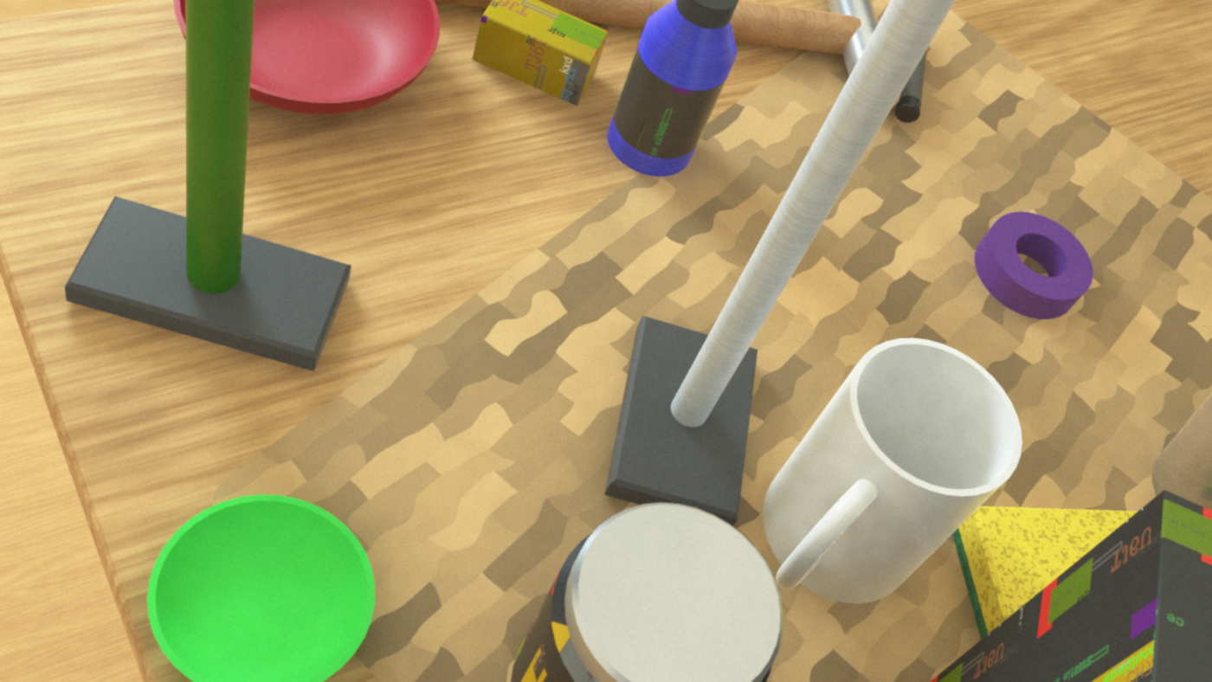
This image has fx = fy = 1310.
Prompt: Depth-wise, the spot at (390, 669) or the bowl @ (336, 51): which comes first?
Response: The nearer one is the spot at (390, 669).

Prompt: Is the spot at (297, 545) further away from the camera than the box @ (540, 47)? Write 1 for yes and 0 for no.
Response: 0

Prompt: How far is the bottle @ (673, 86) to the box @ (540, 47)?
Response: Somewhere around 3.6 inches.

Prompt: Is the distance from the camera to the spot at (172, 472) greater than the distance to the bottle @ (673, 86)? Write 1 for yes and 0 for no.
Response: 0

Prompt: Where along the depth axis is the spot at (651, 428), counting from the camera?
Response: It's about 24.5 inches away.

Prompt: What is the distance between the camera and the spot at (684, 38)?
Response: It's roughly 26.4 inches from the lens.

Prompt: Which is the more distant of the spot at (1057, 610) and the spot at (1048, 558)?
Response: The spot at (1048, 558) is the more distant one.

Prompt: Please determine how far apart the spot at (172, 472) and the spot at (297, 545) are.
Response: Straight line: 2.6 inches.

